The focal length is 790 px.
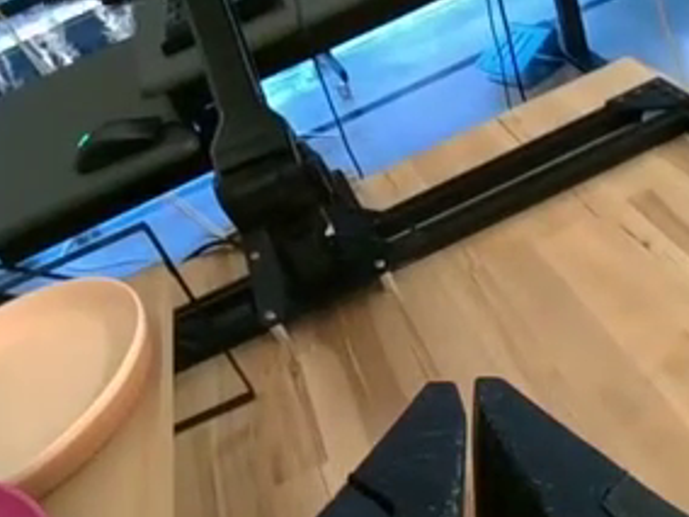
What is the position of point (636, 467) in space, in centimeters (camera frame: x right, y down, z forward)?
(17.8, 12.7, 46.7)

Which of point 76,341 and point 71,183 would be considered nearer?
point 76,341

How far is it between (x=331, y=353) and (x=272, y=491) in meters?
0.14

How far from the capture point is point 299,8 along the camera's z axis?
38.31 inches

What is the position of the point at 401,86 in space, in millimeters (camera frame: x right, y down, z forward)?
(228, -676, 3116)

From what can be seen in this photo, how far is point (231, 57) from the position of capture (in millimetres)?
670

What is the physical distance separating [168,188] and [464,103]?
2.03 meters

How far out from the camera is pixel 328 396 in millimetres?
622

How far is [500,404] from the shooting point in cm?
9.4

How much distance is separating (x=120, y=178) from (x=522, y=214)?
1.664ft

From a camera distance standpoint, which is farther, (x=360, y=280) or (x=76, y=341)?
(x=360, y=280)

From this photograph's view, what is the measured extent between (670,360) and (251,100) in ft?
1.26

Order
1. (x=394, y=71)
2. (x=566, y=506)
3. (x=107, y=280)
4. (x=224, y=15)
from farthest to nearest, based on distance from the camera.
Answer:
(x=394, y=71)
(x=224, y=15)
(x=107, y=280)
(x=566, y=506)

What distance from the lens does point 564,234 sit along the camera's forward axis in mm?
673

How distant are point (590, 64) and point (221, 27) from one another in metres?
2.38

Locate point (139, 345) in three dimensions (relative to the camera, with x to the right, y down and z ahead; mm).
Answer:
(-116, 50, 453)

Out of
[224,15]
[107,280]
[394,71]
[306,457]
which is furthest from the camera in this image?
[394,71]

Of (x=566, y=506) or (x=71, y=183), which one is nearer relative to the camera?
(x=566, y=506)

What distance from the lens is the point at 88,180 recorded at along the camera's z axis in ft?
3.25

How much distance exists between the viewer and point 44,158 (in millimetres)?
1123

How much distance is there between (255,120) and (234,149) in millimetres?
30

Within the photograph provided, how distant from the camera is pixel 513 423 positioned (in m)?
0.09

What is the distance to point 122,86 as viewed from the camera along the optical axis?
4.067 feet
